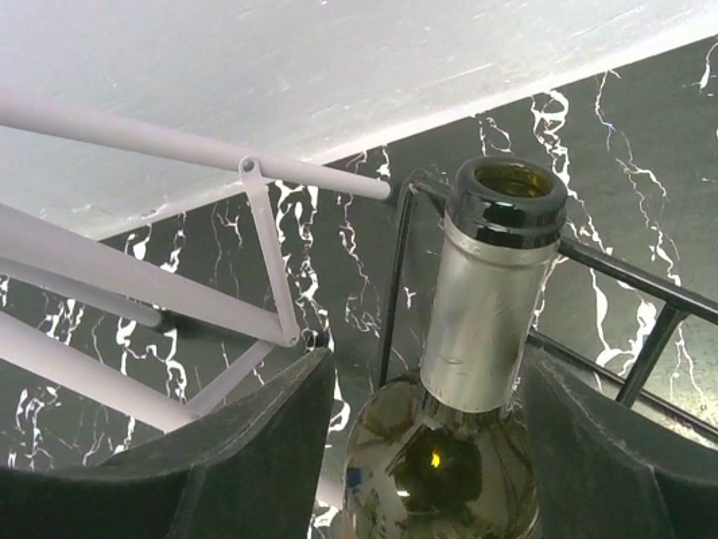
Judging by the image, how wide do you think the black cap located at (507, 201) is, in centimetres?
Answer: about 2.6 centimetres
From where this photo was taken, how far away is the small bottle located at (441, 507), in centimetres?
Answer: about 16.3 centimetres
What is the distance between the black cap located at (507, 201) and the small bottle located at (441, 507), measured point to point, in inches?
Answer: about 3.9 inches
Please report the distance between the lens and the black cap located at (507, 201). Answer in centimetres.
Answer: about 11.4 centimetres
